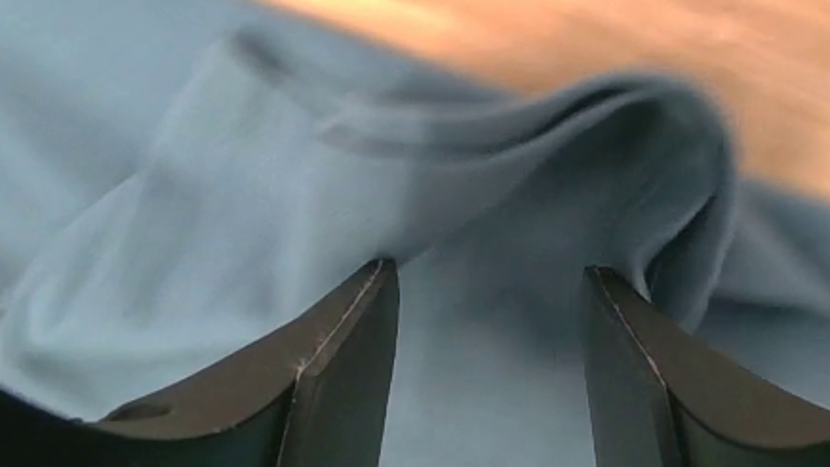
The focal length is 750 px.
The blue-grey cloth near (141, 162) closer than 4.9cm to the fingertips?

Nope.

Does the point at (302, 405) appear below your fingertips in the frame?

Yep.

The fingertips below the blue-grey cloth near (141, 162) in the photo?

Yep.

